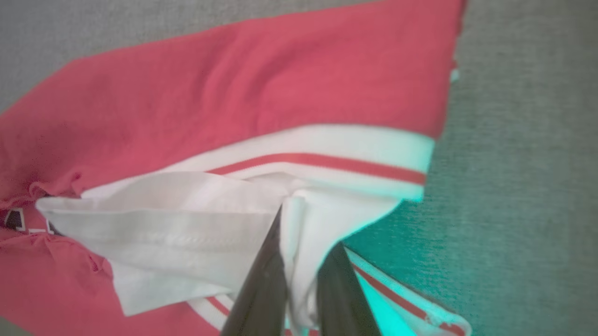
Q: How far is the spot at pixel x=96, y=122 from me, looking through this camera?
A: Its depth is about 11cm.
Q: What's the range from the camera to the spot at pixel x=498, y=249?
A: Depth: 8cm.
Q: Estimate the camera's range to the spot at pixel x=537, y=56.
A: 8cm or so.
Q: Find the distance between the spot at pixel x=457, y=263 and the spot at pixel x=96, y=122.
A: Around 17cm, point to point.
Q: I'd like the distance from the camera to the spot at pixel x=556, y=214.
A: The spot at pixel x=556, y=214 sits about 8cm away.
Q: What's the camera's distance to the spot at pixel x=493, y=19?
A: It's about 8cm away.
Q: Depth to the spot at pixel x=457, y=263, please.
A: 9cm.
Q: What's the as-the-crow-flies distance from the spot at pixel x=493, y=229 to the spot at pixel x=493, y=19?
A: Around 8cm.
